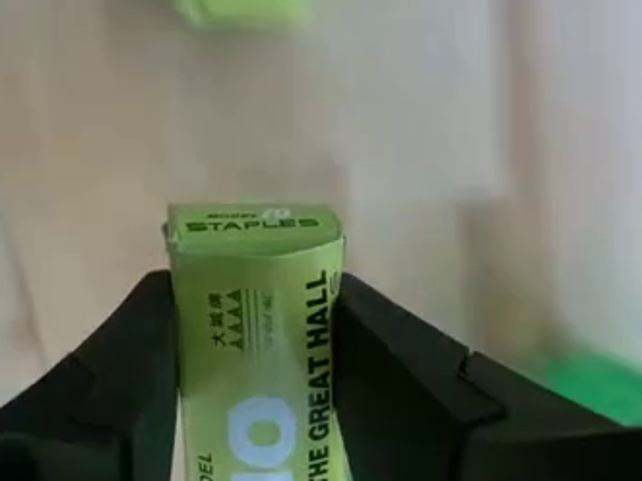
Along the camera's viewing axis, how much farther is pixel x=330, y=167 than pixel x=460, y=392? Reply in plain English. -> Seen from the camera, pixel x=330, y=167 lies further off than pixel x=460, y=392 by about 9.3 cm.
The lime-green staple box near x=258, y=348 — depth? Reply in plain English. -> From the viewpoint of this photo, the lime-green staple box near x=258, y=348 is 9.4 cm away.
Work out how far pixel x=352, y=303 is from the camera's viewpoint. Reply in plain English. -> The camera sees pixel x=352, y=303 at a depth of 9.5 cm.
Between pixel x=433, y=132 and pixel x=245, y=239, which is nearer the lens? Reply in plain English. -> Between pixel x=433, y=132 and pixel x=245, y=239, the nearer to the camera turns out to be pixel x=245, y=239.
